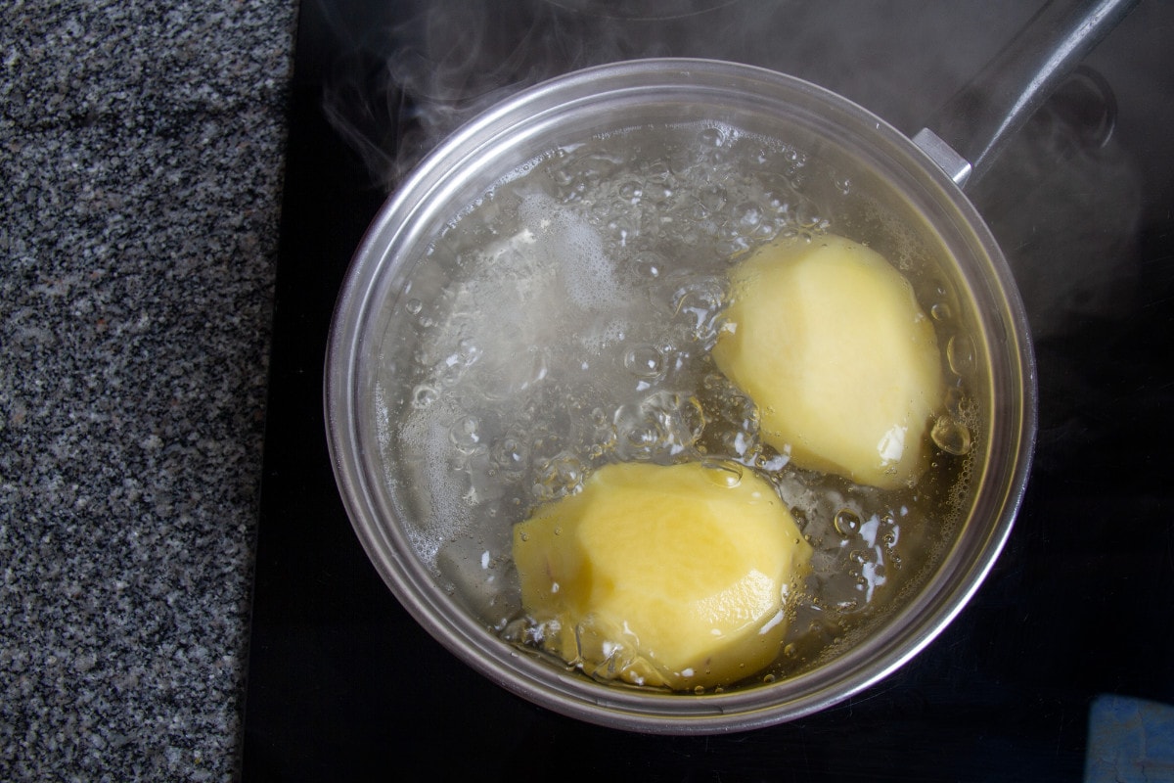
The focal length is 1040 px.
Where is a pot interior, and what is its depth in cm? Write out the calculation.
Position in the image: (620, 365)
Opposite edges: (338, 312), (1031, 436)
Size in the image = √((1031 - 338)² + (436 - 312)²) = 704 px
Real size ≈ 19.1 cm
Depth = focal length · real size / size in the image = 1040 · 19.1 / 704 = 28.2 cm
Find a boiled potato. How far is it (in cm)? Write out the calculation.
Position in the image: (663, 573)
Opposite edges: (520, 575), (804, 571)
Size in the image = √((804 - 520)² + (575 - 571)²) = 284 px
Real size ≈ 7.2 cm
Depth = focal length · real size / size in the image = 1040 · 7.2 / 284 = 26.4 cm
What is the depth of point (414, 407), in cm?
28.5
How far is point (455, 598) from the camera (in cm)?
27.4
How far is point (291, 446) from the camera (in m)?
0.316
